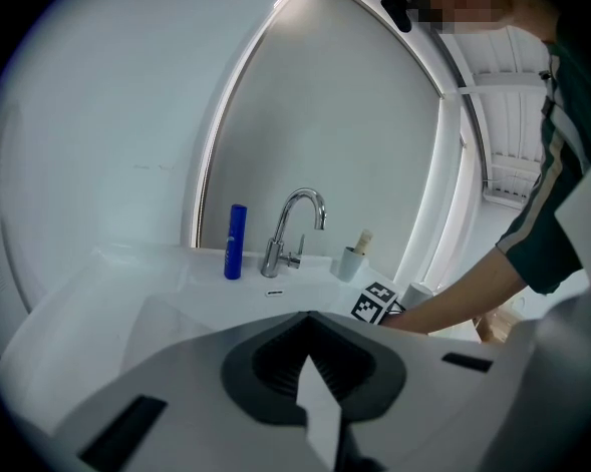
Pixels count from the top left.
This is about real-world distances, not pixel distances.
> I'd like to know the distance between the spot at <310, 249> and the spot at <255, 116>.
About 584 millimeters.
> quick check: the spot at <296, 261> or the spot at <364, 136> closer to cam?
The spot at <296, 261>.
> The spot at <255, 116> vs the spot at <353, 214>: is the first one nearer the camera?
Yes.
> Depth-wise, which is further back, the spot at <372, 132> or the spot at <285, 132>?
The spot at <372, 132>.
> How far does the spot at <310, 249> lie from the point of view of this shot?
About 702 millimeters.
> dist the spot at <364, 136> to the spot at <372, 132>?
About 70 millimeters.
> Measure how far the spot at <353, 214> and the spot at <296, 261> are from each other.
About 485 millimeters.
